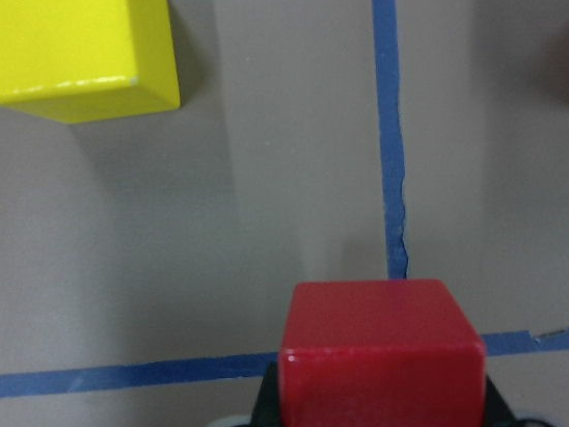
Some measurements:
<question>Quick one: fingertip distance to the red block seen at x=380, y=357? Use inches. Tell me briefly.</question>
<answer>Approximately 1.7 in.</answer>
